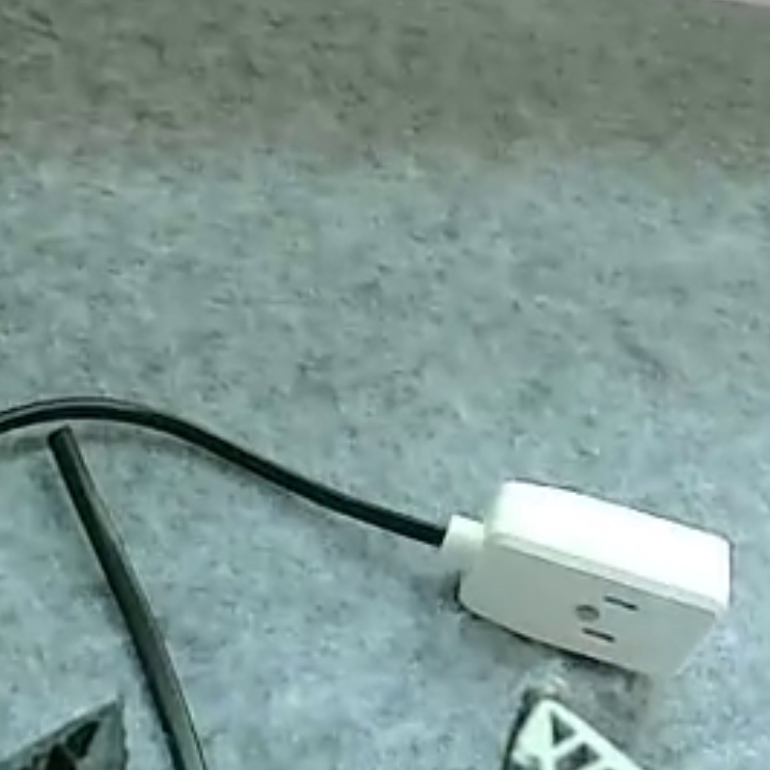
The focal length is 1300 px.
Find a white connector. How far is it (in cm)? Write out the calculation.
Position in the image: (583, 574)
Endpoints: (446, 532), (718, 616)
Size in the image = sqrt((718 - 446)^2 + (616 - 532)^2) = 285 px
True size ≈ 5.8 cm
Depth = focal length * true size / size in the image = 1300 * 5.8 / 285 = 26.5 cm
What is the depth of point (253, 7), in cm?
41.2
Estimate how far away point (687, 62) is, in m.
0.49
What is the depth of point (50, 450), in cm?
27.1
